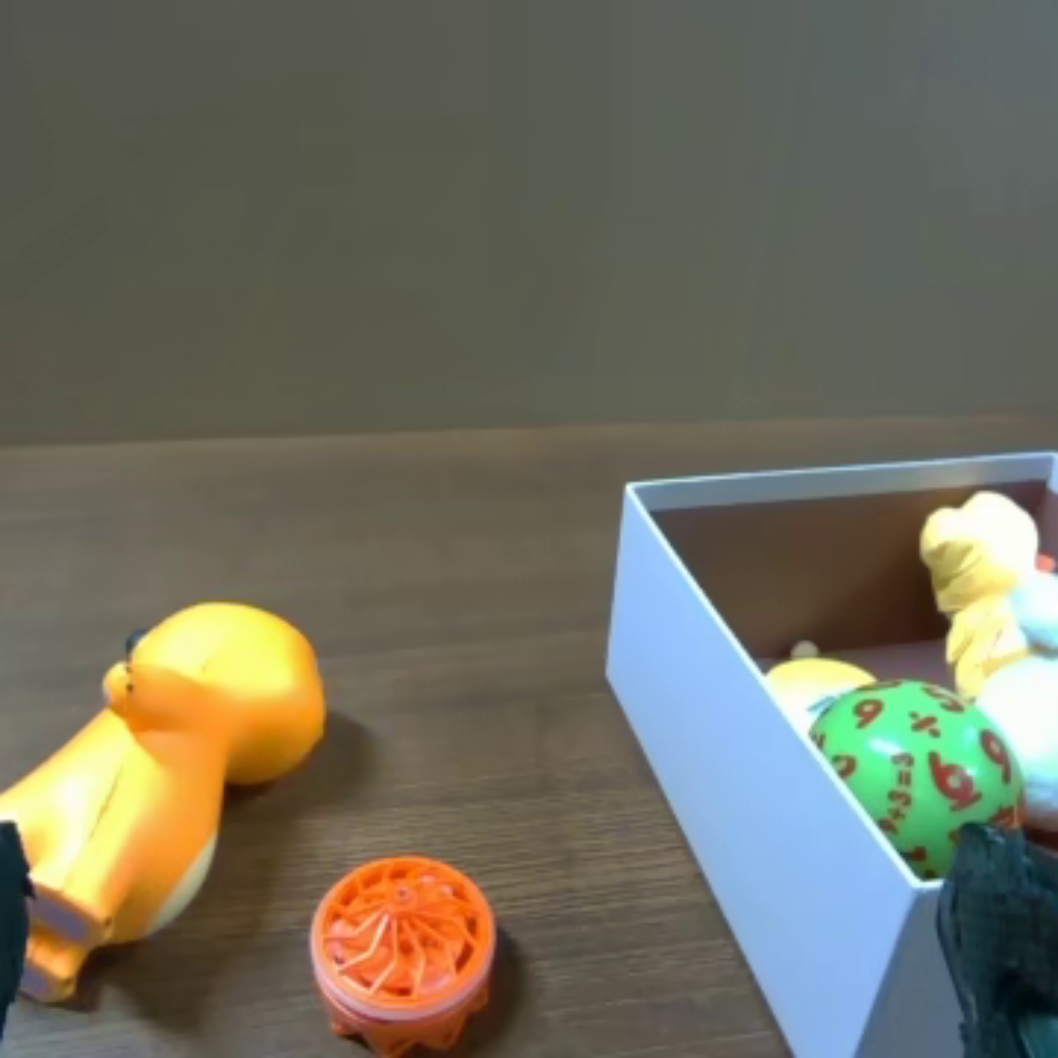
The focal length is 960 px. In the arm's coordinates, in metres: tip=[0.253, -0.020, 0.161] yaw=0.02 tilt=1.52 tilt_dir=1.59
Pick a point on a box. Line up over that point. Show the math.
Box: pixel (765, 556)
Going straight down, the gripper lands: below the image
Error right in the image ≈ 0.114 m
Error up in the image ≈ 0.268 m
Image right, in the arm's axes = (cos(yaw), sin(yaw)) = (cos(0.02), sin(0.02)) = (1.000, 0.020)
Image up, in the arm's axes = (-sin(yaw), cos(yaw)) = (-0.020, 1.000)
Move = error right × image right + error up × image up = 0.114 × (1.000, 0.020) + 0.268 × (-0.020, 1.000) = (0.109, 0.270) m
Goal = tip + move = (0.253, -0.020) + (0.109, 0.270) = (0.362, 0.250) m
Length of the move = √(0.109² + 0.270²) = 0.291 m
Lined up to begin with (within 0.02 m)? 0.291 ≥ 0.02, so no
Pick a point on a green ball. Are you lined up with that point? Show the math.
Green ball: pixel (915, 747)
Going straight down, the gripper lands: below the image
Error right in the image ≈ 0.128 m
Error up in the image ≈ 0.147 m
Image right, in the arm's axes = (cos(yaw), sin(yaw)) = (cos(0.02), sin(0.02)) = (1.000, 0.020)
Image up, in the arm's axes = (-sin(yaw), cos(yaw)) = (-0.020, 1.000)
Move = error right × image right + error up × image up = 0.128 × (1.000, 0.020) + 0.147 × (-0.020, 1.000) = (0.125, 0.150) m
Goal = tip + move = (0.253, -0.020) + (0.125, 0.150) = (0.378, 0.130) m
Length of the move = √(0.125² + 0.150²) = 0.195 m
Lined up (within 0.02 m)? 0.195 ≥ 0.02, so no
